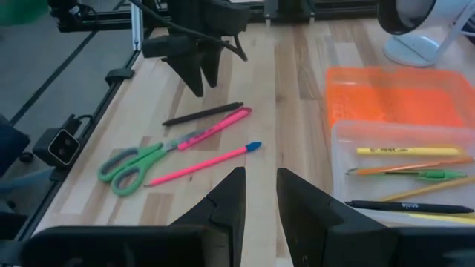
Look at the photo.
(1) If the end effector travels 30 centimeters straight along where it's pointed, does it stop short of the black pen @ x=360, y=204? Yes or no?
Solution: no
(2) How big is the sideways gap from the hand to the yellow highlighter @ x=372, y=151, and which way, in cm? Round it.
Solution: right: 18 centimeters
(3) how much further does the gripper need to advance to be level with the yellow highlighter @ x=372, y=151
(in cm) Round it.
Solution: approximately 22 centimeters
